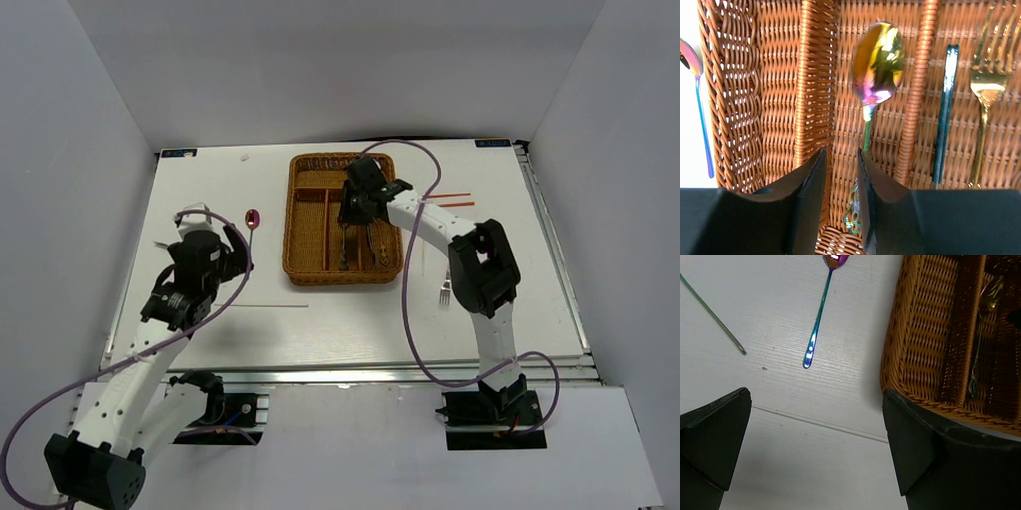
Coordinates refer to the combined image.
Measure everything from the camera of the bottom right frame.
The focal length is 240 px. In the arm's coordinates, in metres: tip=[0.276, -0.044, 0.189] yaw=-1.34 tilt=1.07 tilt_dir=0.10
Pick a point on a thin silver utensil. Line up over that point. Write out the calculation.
Thin silver utensil: pixel (702, 303)
Where the gripper would land: (791, 400)
Offset right in the image ≈ -0.123 m
Offset up in the image ≈ 0.129 m
Image right, in the arm's axes = (cos(yaw), sin(yaw)) = (cos(-1.34), sin(-1.34)) = (0.229, -0.973)
Image up, in the arm's axes = (-sin(yaw), cos(yaw)) = (0.973, 0.229)
Move = offset right × image right + offset up × image up = -0.123 × (0.229, -0.973) + 0.129 × (0.973, 0.229) = (0.097, 0.149) m
New position = tip + move = (0.276, -0.044) + (0.097, 0.149) = (0.373, 0.105) m
Distance to move = √(0.097² + 0.149²) = 0.178 m
Lined up before the move (within 0.02 m)? 0.178 ≥ 0.02, so no
